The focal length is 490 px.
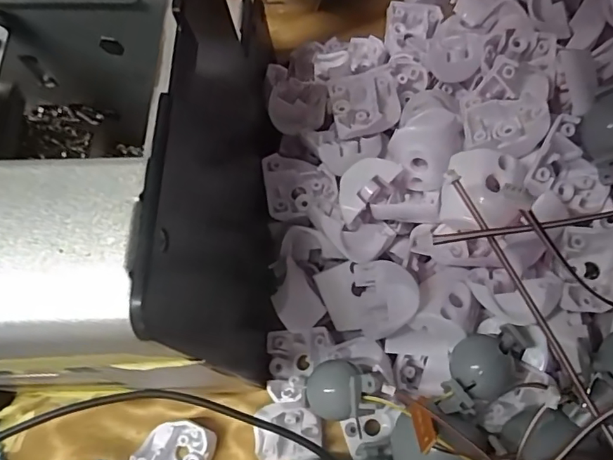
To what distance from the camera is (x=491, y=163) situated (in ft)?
0.601

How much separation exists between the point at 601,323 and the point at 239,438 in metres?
0.170

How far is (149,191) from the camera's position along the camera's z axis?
11.8 cm

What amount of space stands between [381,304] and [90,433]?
15.2cm

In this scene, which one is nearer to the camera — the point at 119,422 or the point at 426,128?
the point at 426,128

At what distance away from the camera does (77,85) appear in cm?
19.9

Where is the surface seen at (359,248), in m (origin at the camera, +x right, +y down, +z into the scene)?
(0.024, 0.009, 0.214)

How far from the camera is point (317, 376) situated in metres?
0.200

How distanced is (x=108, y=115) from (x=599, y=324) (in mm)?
215

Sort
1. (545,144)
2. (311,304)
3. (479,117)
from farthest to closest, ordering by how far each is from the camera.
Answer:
(311,304) → (479,117) → (545,144)

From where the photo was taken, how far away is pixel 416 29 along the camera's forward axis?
0.954 ft

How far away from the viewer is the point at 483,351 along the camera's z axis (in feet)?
0.582

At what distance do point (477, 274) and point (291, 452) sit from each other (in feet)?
0.390

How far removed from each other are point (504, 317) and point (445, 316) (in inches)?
0.92

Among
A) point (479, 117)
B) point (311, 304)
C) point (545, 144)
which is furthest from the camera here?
point (311, 304)

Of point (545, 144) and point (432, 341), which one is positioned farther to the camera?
point (432, 341)

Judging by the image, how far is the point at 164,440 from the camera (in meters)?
0.237

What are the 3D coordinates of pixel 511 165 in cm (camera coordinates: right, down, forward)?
(8.0, -2.5, 18.4)

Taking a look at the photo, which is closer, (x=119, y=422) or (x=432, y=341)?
(x=432, y=341)

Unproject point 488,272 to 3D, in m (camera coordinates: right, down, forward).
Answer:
(0.077, 0.018, 0.198)

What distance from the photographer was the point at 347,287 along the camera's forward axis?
0.718ft

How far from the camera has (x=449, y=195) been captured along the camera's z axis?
0.630ft

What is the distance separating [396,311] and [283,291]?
0.169ft
